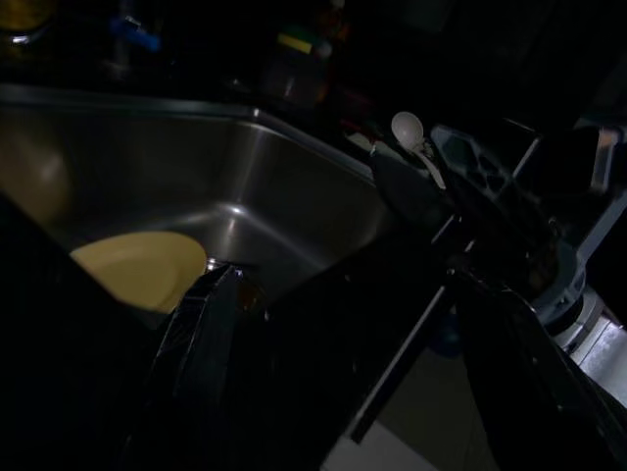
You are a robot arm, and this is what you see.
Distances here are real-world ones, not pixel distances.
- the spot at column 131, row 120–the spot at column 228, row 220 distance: 258 millimetres
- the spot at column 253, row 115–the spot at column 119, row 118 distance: 279 millimetres
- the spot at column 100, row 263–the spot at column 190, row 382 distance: 469 millimetres
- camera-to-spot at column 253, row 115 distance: 747 millimetres
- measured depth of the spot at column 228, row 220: 737 millimetres
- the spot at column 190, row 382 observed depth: 72 millimetres
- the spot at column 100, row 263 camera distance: 475 millimetres
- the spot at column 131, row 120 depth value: 529 millimetres
